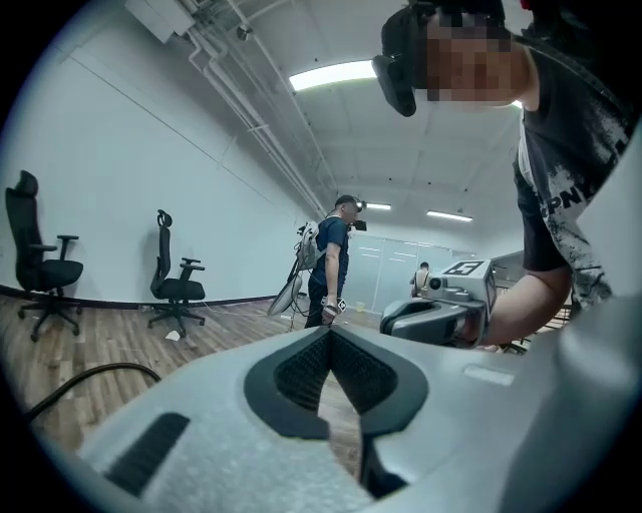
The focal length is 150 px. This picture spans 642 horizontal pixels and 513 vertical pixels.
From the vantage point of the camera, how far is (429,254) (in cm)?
416.7

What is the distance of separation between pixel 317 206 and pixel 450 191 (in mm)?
3767

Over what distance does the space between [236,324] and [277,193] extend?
2.713m

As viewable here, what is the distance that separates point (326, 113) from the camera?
2.247 metres

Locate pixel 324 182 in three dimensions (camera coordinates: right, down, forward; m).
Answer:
(-0.037, -2.120, 4.278)

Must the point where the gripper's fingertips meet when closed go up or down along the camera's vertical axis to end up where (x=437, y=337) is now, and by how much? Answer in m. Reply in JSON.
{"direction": "down", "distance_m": 0.032}

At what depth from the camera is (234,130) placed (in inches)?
71.35

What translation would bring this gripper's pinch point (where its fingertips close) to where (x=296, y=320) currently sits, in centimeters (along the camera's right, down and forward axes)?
(-52.4, 111.8, 242.0)

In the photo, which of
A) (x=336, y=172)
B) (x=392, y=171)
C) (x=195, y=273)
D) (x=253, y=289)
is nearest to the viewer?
(x=195, y=273)

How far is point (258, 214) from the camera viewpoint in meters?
2.778

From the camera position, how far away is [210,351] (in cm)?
105.3

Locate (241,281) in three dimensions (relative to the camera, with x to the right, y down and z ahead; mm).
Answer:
(-1572, 507, 2598)

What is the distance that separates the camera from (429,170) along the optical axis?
117.61 inches

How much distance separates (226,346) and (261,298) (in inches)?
78.45

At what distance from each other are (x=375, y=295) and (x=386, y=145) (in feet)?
12.908

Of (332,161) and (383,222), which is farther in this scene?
(383,222)

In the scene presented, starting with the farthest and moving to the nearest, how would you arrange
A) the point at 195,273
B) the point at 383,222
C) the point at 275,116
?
the point at 383,222, the point at 275,116, the point at 195,273

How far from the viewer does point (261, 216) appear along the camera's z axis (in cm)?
287.1

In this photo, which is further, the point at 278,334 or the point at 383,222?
the point at 383,222

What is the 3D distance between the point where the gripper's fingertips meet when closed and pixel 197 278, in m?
2.502

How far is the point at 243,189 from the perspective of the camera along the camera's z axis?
2.325 meters

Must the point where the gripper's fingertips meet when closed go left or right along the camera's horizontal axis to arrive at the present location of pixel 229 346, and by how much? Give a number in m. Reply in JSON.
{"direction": "left", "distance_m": 0.980}

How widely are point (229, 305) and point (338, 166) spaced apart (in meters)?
4.088

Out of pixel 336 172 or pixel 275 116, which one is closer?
pixel 275 116

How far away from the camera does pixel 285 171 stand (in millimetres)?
2748

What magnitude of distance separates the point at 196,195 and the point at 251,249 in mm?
1385

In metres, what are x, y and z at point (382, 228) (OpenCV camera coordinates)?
(1.829, -0.806, 4.691)
